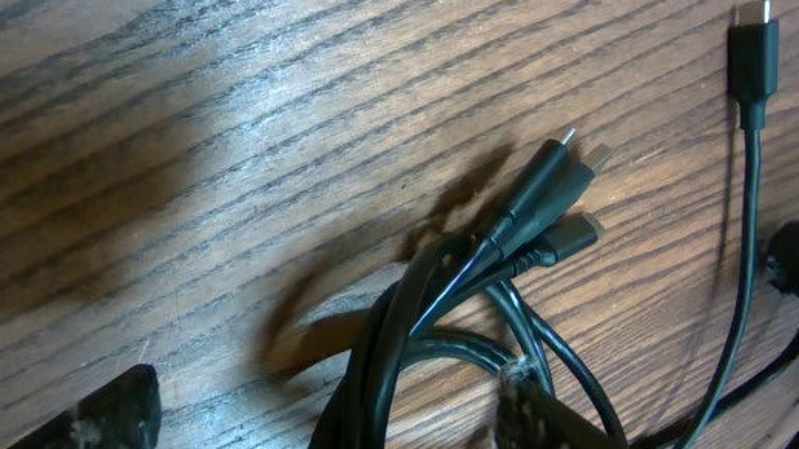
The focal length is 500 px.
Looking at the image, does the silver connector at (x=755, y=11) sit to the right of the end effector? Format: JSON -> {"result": true}
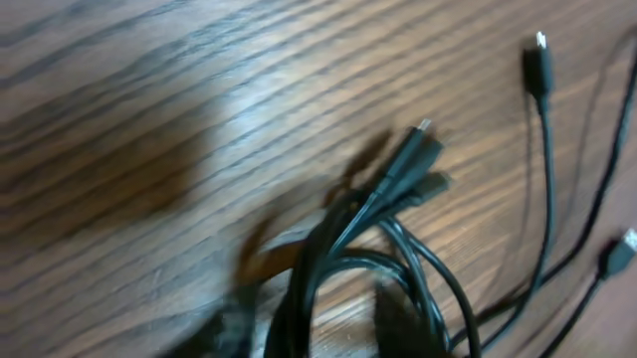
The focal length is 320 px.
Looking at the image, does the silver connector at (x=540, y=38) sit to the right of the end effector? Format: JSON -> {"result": true}
